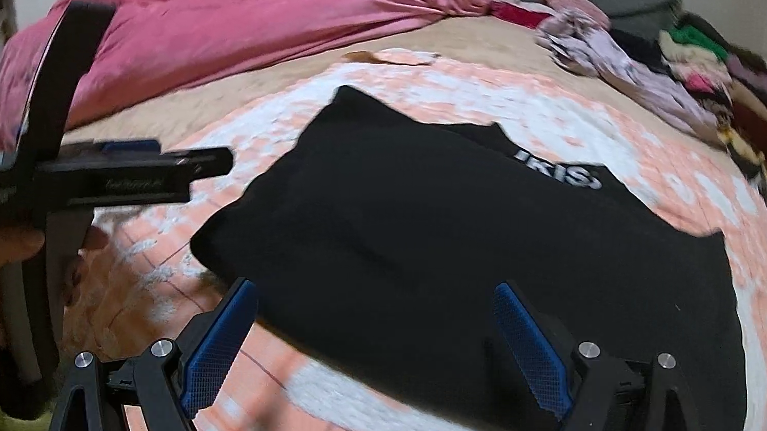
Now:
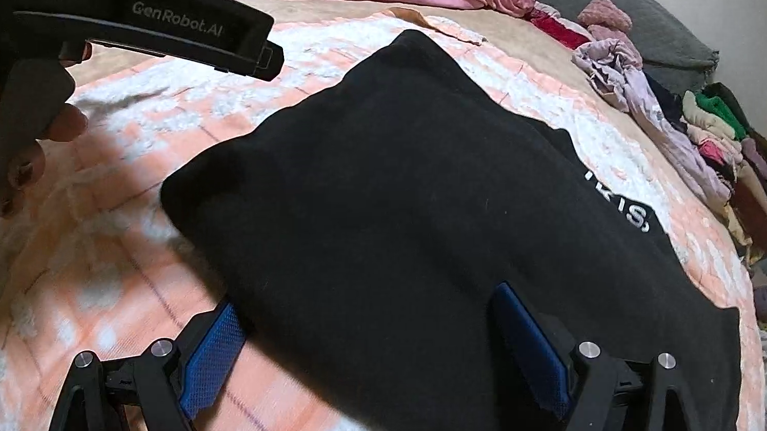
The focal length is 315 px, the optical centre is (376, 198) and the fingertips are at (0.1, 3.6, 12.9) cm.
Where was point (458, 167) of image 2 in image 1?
[394, 187]
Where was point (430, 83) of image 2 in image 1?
[361, 124]
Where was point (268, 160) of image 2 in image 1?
[255, 215]
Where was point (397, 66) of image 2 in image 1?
[335, 120]
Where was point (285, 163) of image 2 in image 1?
[268, 215]
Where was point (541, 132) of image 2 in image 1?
[464, 135]
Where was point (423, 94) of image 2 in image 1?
[355, 138]
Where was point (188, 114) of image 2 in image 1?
[198, 193]
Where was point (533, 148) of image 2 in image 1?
[454, 153]
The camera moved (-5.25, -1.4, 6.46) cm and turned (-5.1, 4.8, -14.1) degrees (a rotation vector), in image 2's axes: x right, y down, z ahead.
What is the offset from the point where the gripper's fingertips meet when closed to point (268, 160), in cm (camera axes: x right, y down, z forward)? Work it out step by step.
Match in image 1: (255, 215)
Lens distortion: too large to triangulate
Depth by eye ≈ 12.3 cm
Right of the camera ≈ -4.4 cm
Down from the camera ≈ -1.5 cm
Offset = (right, down, depth) - fingertips = (-4.4, -1.5, 12.3) - (0.1, 3.6, 12.9) = (-4.5, -5.1, -0.6) cm
Between the fingers? no
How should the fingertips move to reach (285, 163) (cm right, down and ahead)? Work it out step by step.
Match in image 1: (268, 215)
Lens distortion: too large to triangulate
Depth by eye ≈ 12.6 cm
Right of the camera ≈ -3.8 cm
Down from the camera ≈ -1.4 cm
Offset = (right, down, depth) - fingertips = (-3.8, -1.4, 12.6) - (0.1, 3.6, 12.9) = (-3.9, -5.0, -0.3) cm
Between the fingers? no
